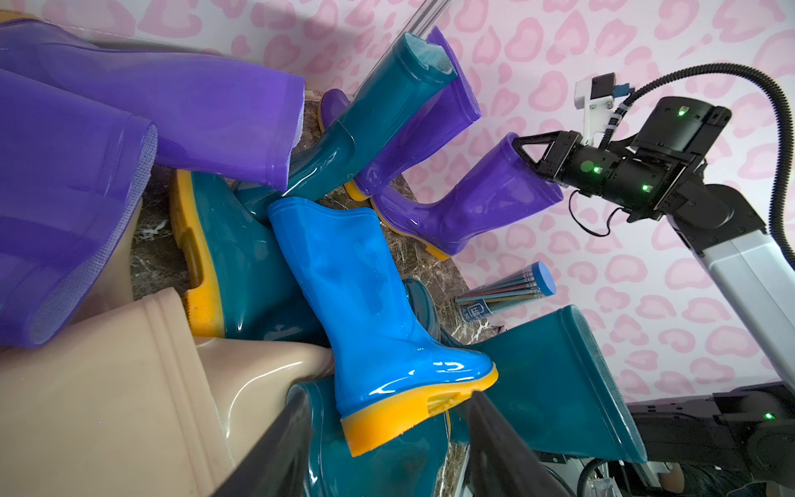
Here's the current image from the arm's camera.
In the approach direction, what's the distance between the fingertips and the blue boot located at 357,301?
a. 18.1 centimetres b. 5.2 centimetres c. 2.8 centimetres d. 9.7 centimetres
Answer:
a
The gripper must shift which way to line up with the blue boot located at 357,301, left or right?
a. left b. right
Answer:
a
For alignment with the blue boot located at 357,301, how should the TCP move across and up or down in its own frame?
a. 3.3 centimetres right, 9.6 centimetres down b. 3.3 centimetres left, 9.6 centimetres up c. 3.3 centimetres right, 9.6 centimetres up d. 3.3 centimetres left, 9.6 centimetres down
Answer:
d
